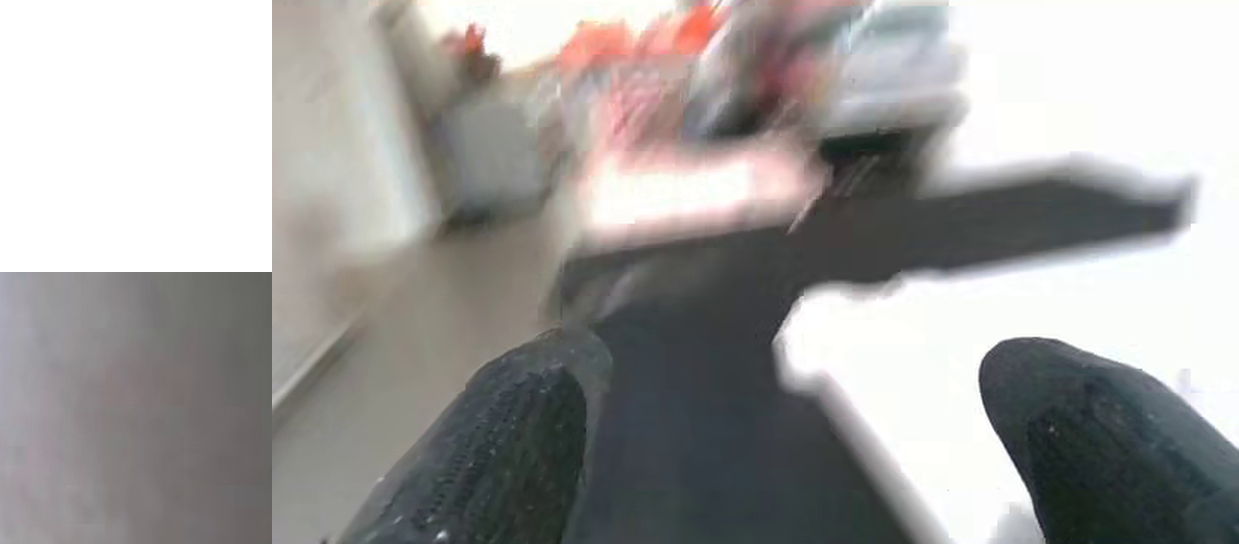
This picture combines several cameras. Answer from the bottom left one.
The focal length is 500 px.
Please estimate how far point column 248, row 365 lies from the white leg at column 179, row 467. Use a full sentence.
Taking depth into account, point column 248, row 365 and the white leg at column 179, row 467 are 1.1 centimetres apart.
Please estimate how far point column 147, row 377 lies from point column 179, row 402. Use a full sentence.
Taking depth into account, point column 147, row 377 and point column 179, row 402 are 0.4 centimetres apart.
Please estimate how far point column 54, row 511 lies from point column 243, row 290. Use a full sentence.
Taking depth into account, point column 54, row 511 and point column 243, row 290 are 2.8 centimetres apart.
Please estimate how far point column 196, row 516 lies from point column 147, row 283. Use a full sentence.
Taking depth into account, point column 196, row 516 and point column 147, row 283 are 2.2 centimetres apart.
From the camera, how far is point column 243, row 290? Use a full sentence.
Point column 243, row 290 sits 4.4 centimetres from the camera.
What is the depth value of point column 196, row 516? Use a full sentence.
The camera is separated from point column 196, row 516 by 4.9 centimetres.
